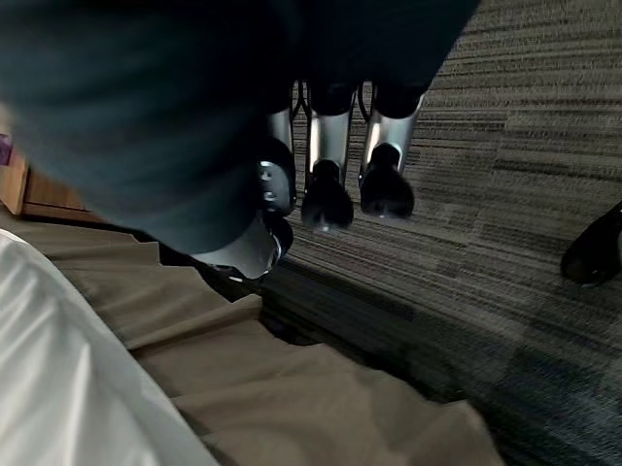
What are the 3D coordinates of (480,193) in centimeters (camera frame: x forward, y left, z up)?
(53.1, -32.2, 9.2)

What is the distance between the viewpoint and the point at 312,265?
0.71m

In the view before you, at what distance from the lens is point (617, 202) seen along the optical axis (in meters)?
0.43

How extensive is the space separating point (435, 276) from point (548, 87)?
1.204ft

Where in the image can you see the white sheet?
(59, 369)

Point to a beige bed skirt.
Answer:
(291, 387)

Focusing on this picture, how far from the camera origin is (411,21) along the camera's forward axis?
0.07 metres

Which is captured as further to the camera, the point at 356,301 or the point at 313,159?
the point at 356,301

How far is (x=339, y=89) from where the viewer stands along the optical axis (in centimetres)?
9.7

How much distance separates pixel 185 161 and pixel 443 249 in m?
0.57

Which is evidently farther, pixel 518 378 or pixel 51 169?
pixel 518 378

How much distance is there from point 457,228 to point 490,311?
0.15m

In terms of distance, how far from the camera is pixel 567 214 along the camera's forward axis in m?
0.47

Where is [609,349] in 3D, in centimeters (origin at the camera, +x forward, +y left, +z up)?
(42.6, -45.8, -15.7)

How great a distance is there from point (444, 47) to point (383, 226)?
0.56m

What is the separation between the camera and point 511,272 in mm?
497

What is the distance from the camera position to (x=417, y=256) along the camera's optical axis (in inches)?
22.70

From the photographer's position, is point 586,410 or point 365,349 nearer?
point 586,410

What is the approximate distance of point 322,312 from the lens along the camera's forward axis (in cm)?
68.8
